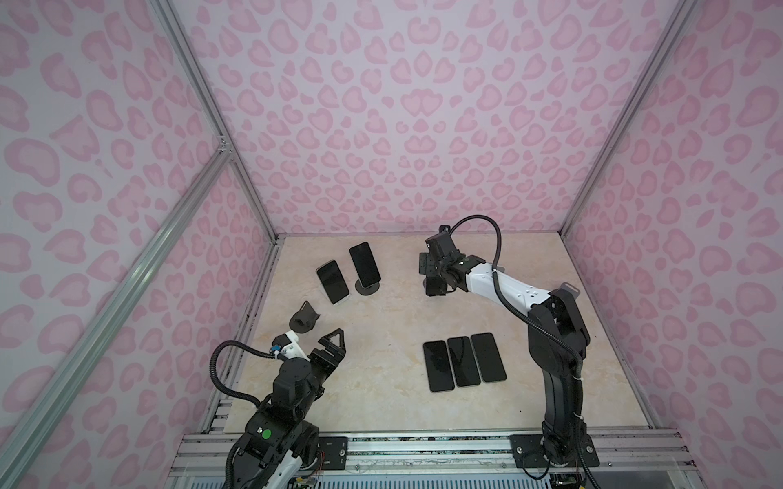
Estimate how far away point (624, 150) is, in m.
0.936
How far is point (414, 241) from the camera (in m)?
1.213
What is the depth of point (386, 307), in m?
1.019
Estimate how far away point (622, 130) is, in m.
0.914
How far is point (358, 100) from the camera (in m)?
0.879
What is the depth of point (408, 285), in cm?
107.4
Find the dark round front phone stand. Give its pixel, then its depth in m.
(304, 321), 0.922 m
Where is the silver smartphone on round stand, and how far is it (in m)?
(365, 265), 0.987 m
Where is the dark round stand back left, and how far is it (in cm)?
(367, 290), 104.9 cm
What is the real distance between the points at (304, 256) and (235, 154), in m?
0.411
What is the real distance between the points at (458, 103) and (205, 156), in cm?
74.0
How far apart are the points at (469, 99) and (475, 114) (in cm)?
5.1
